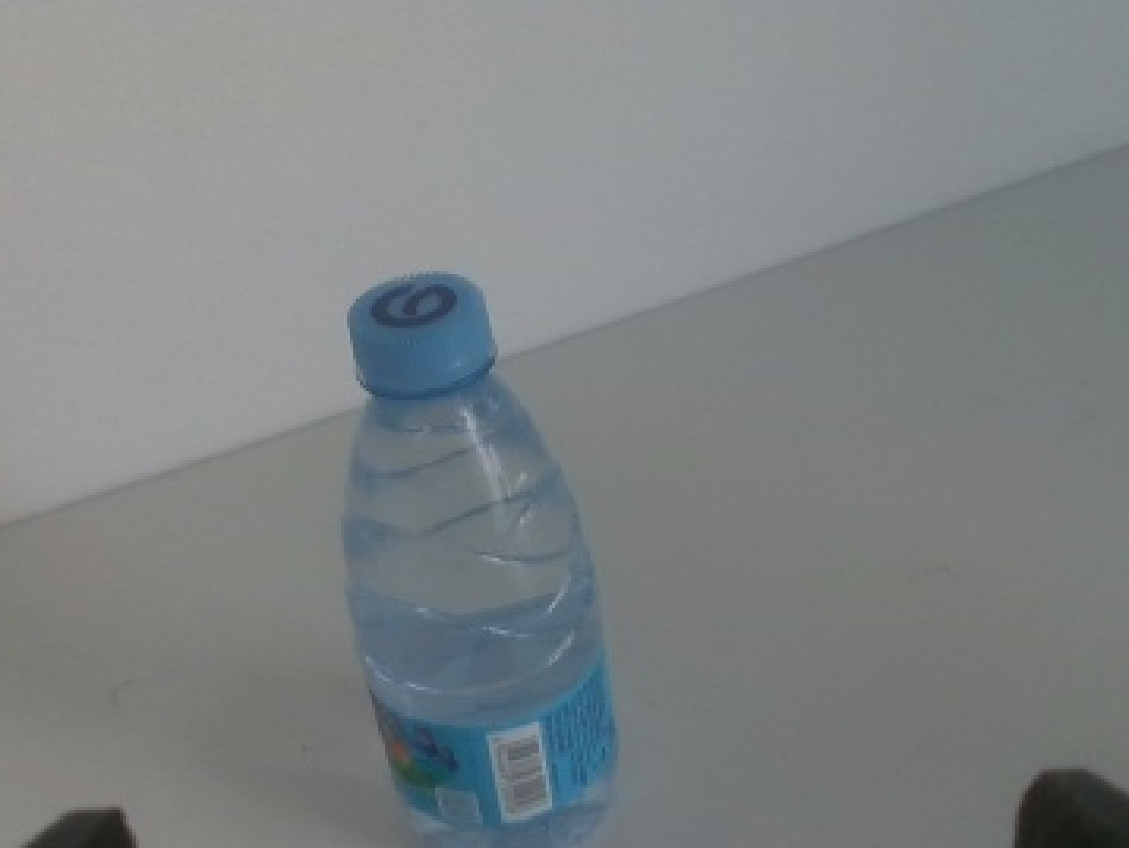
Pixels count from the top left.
At the same range, which of the blue cap at (424, 342) or the bottle at (465, 550) would return fewer points to a depth camera? Return JSON.
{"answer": "the blue cap"}
In pixel coordinates with the origin at the top-left and y increasing downward, which has the smaller y value: the bottle at (465, 550) or the blue cap at (424, 342)? Return JSON.
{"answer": "the blue cap"}
